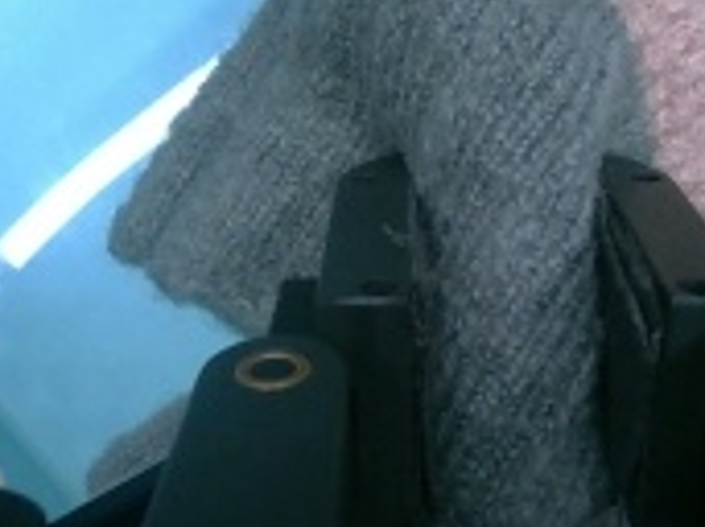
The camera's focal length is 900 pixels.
Tell me how far into the scene pixel (2,376) sits, measured from the camera. Use inches. Number only.

7.8

Which is farther from the spot the photo was taken from, pixel (653,92) or pixel (496,393)?

pixel (653,92)

Given pixel (121,117) and pixel (583,220), return the one closer to the camera.

pixel (583,220)

ok so pixel (702,179) and pixel (385,286), which one is further away from the camera in this shot

pixel (702,179)

How far is it from the sock located at (492,146) over to pixel (121,117) (inches)? Number only.

4.9

How far is the sock located at (492,146) from me, looking through this camera (inches)? Number only.

3.8

